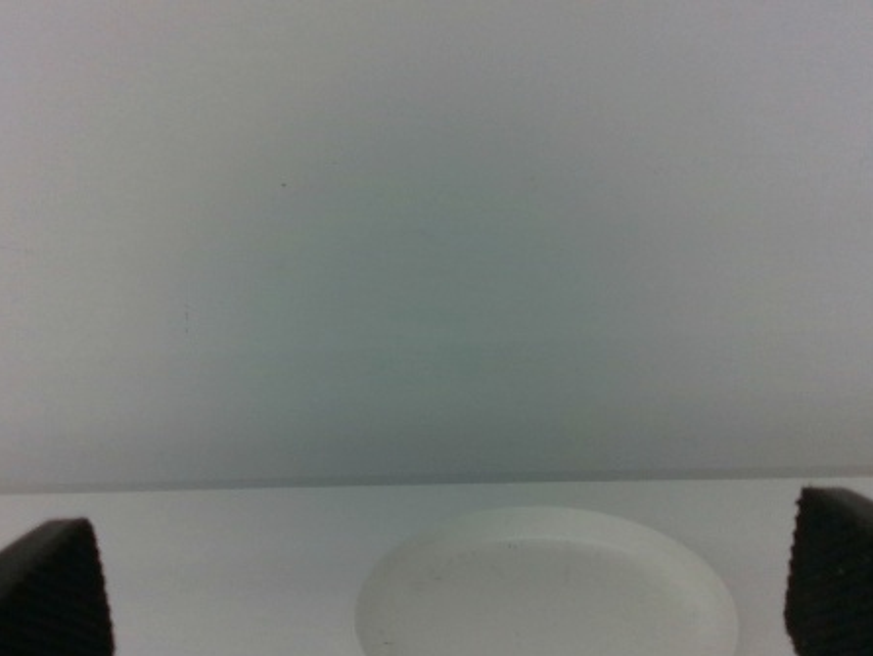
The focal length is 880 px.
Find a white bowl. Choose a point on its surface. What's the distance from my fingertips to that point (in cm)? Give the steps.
Where the fingertips would meet: at (460, 595), depth ≈ 11.9 cm
White bowl: at (547, 608), depth ≈ 47.8 cm
Forward = object depth - fingertip depth = 47.8 - 11.9 = 35.9 cm
Right of the fingertips ≈ 6.9 cm
Down from the fingertips ≈ 10.3 cm
Total distance = √(forward² + right² + down²) = √(35.9² + 6.9² + 10.3²) = 38.0 cm
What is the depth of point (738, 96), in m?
0.57
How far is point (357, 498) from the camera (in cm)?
61.3
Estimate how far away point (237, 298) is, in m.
0.64
